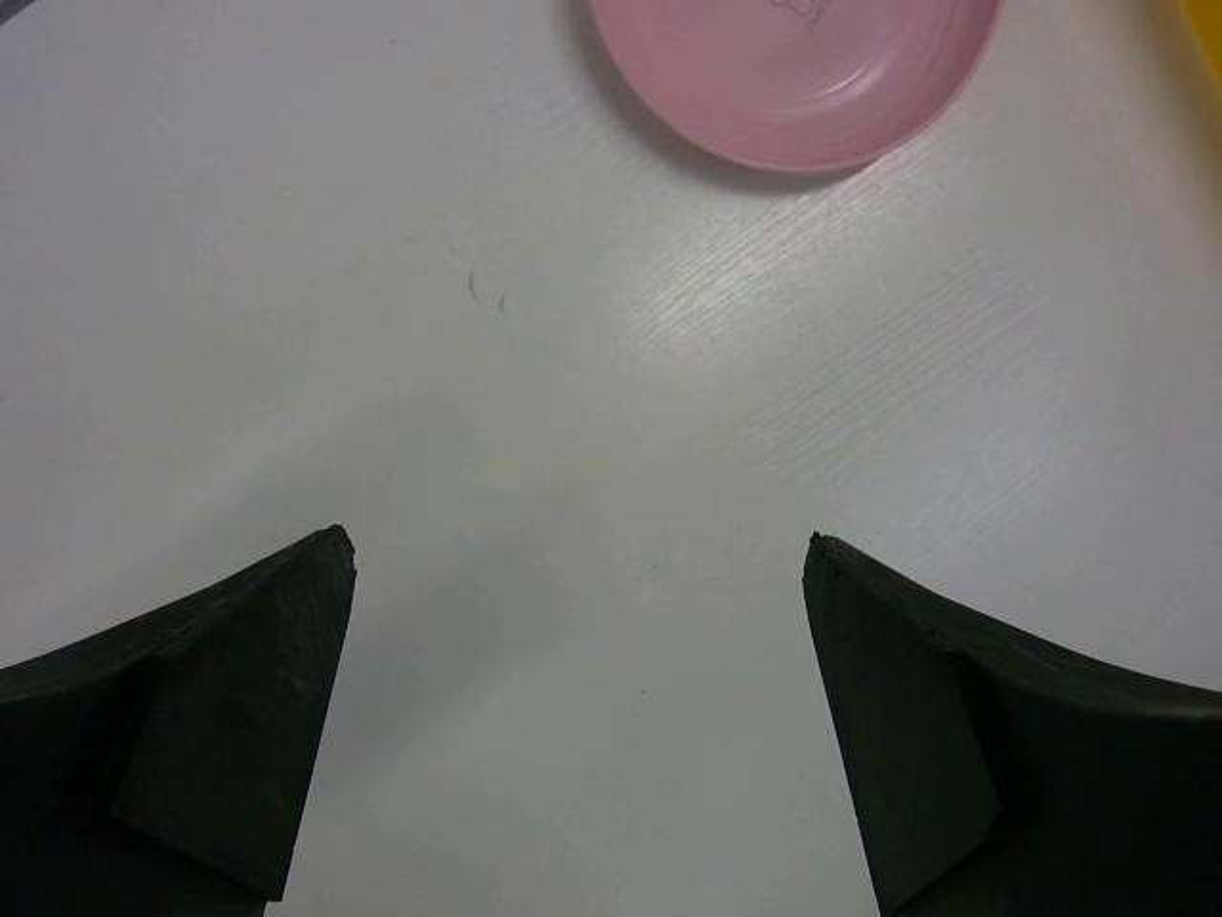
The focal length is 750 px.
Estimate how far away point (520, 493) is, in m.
0.378
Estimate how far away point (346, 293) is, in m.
0.360
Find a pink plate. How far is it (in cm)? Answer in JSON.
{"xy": [774, 85], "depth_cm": 36.0}
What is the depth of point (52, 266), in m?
0.350
